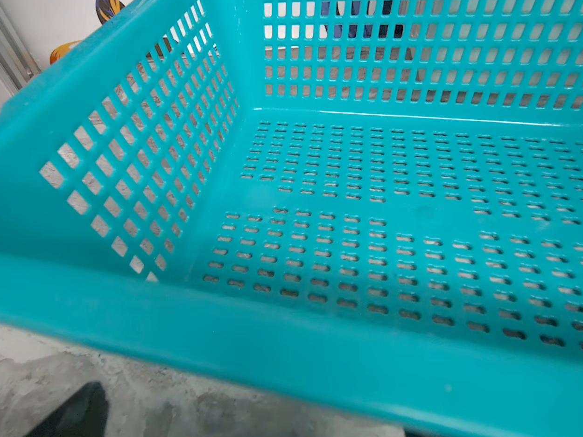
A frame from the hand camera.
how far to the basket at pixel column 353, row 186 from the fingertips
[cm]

15.0 cm.

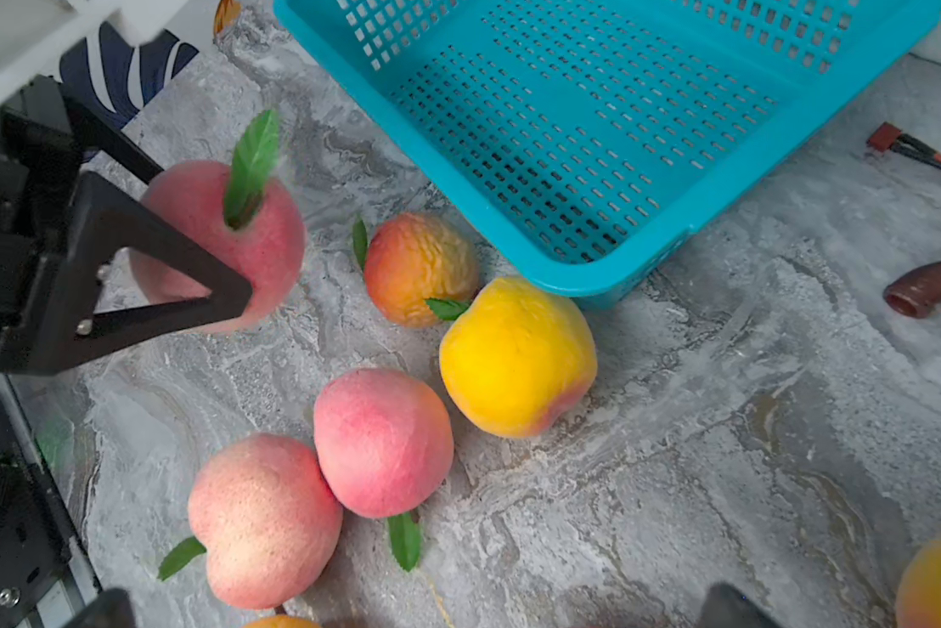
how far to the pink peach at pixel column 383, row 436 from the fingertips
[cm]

18.5 cm.

